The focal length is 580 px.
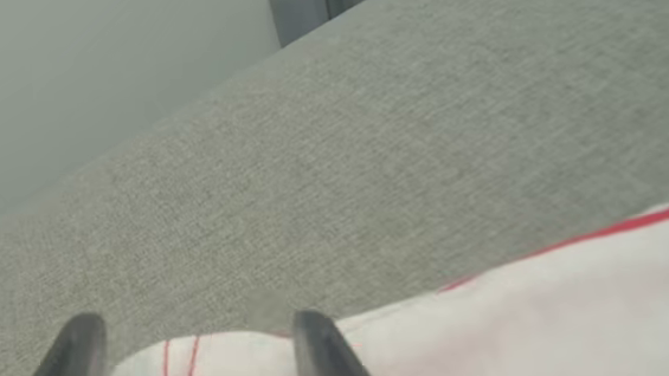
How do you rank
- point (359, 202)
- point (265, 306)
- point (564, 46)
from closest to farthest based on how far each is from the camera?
point (265, 306) → point (359, 202) → point (564, 46)

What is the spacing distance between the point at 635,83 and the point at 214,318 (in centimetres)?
13.1

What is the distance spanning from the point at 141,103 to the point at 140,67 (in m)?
0.031

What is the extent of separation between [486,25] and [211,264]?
0.125 metres

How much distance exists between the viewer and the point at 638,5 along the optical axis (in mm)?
208

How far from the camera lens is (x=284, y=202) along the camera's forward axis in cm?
17.4

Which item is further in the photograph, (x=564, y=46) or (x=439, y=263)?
(x=564, y=46)

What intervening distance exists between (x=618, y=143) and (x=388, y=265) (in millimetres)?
67

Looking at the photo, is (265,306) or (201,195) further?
(201,195)

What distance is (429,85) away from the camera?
200mm

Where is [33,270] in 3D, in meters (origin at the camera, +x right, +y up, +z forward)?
(-0.097, -0.025, 0.174)

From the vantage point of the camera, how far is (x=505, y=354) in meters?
0.111

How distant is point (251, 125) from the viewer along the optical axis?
0.681 ft

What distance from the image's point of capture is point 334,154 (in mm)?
185

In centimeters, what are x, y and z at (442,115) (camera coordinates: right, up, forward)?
(3.1, 2.0, 18.7)

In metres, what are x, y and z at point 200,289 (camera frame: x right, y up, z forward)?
(-0.036, -0.027, 0.155)

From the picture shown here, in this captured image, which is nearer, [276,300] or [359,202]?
[276,300]

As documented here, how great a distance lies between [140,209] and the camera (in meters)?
0.186

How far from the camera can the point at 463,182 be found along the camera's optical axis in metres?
0.167

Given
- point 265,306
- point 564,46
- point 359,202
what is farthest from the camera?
point 564,46

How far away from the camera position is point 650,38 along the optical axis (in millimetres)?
195

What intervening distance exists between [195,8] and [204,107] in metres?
0.277

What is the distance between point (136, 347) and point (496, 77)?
134 millimetres
